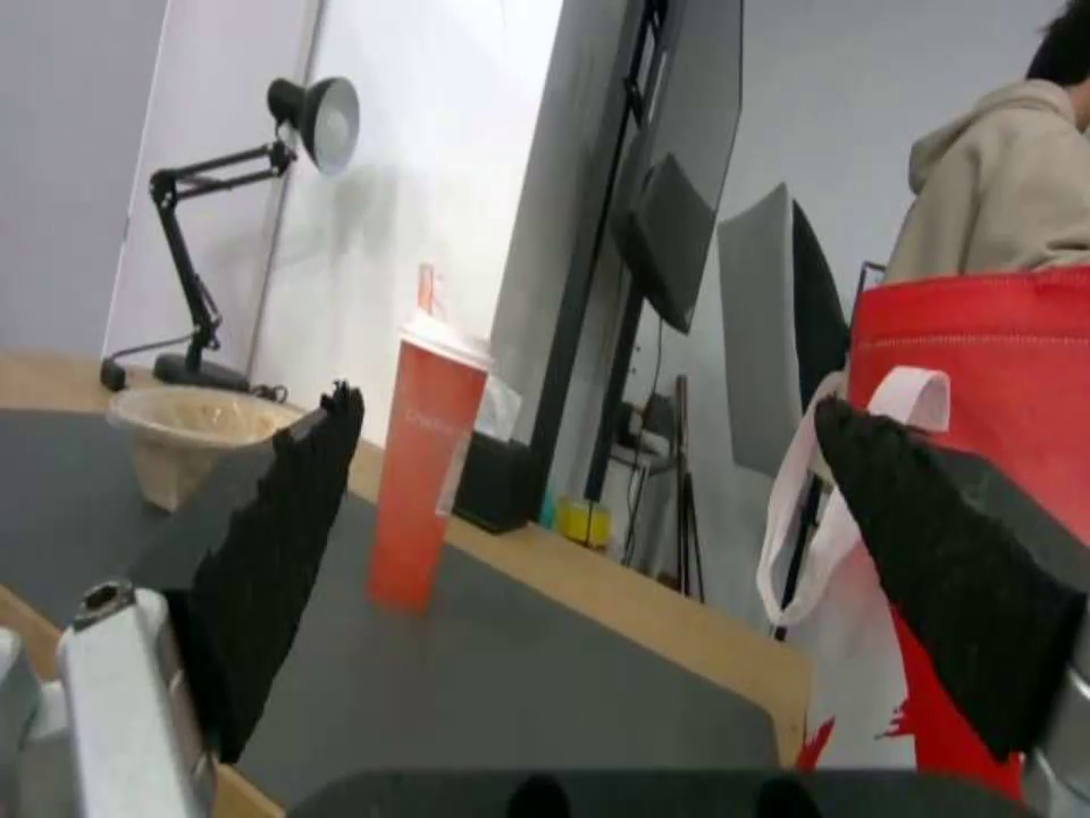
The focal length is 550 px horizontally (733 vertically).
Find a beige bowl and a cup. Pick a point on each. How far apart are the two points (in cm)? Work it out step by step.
Beige bowl: pixel (176, 469), depth ≈ 46.7 cm
Cup: pixel (444, 365), depth ≈ 44.4 cm
Offset across the image ≈ 24.3 cm
Depth offset = 46.7 - 44.4 = 2.3 cm
Straight-line distance = sqrt(offset across the image^2 + depth offset^2) = sqrt(24.3^2 + 2.3^2) = 24.4 cm
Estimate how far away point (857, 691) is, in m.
0.281
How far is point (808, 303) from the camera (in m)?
1.680
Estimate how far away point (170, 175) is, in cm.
95.7
